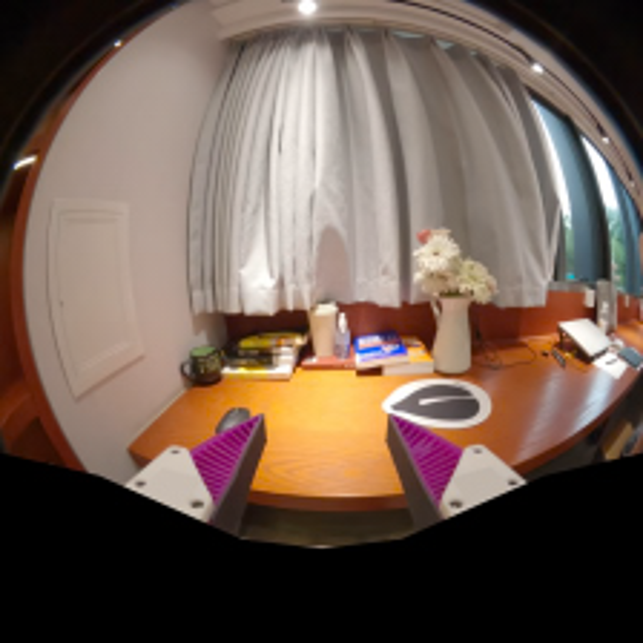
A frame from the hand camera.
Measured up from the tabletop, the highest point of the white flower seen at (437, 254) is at 36.5 cm.
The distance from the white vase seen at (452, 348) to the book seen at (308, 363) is 41.9 cm.
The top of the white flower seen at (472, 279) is 30.4 cm above the tabletop.
